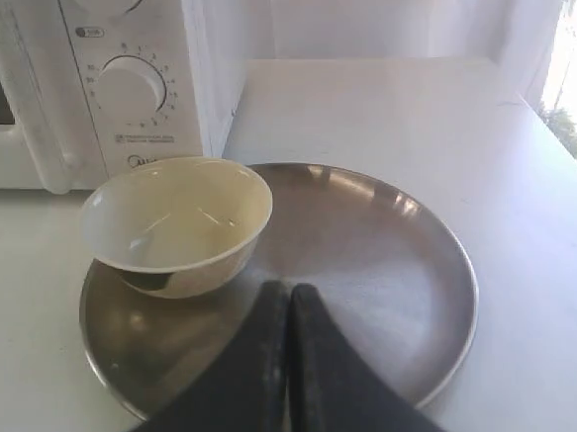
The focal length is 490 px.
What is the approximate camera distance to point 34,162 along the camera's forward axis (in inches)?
14.48

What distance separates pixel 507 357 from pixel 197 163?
0.248m

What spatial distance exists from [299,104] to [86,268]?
0.330 metres

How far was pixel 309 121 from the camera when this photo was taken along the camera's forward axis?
1.818 feet

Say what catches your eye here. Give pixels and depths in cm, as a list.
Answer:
- bowl [175, 222]: 37.9 cm
- tray [388, 261]: 35.2 cm

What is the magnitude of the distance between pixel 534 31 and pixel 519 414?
0.651 meters

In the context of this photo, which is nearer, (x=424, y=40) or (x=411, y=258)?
(x=411, y=258)

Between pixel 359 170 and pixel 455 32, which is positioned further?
pixel 455 32

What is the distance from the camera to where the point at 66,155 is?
379 millimetres

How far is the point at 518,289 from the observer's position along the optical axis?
33.4cm

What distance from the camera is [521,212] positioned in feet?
1.316

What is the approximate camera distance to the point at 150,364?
0.943 feet

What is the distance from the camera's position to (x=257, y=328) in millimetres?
93

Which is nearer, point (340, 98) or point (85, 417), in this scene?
point (85, 417)

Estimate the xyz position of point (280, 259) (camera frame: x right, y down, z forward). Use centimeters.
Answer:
(-0.6, 3.2, 35.9)

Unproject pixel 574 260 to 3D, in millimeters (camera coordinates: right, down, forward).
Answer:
(204, 31, 353)

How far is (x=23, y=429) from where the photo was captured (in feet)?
0.881

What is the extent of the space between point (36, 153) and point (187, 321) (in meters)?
0.172
